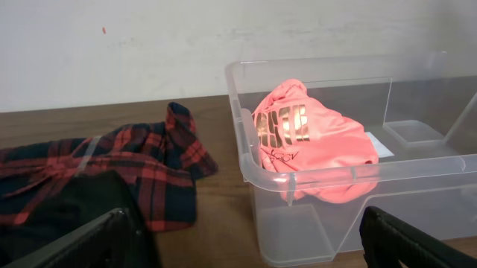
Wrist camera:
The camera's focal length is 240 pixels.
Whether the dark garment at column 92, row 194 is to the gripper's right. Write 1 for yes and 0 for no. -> 0
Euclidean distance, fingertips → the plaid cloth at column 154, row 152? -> The distance separating the plaid cloth from the fingertips is 26.7cm.
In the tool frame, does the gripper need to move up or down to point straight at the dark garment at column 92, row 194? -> To aim directly at the dark garment at column 92, row 194, the end effector must shift, in its own frame, down.
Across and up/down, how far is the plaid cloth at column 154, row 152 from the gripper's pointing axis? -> To center the plaid cloth at column 154, row 152 on the tool axis, the gripper moves 11.9cm left and 9.8cm down.
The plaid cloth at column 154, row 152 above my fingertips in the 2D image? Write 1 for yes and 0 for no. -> 1.
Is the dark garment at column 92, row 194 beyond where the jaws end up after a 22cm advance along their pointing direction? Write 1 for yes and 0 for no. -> 0
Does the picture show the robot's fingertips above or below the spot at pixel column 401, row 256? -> The robot's fingertips appear above the spot at pixel column 401, row 256 in the picture.
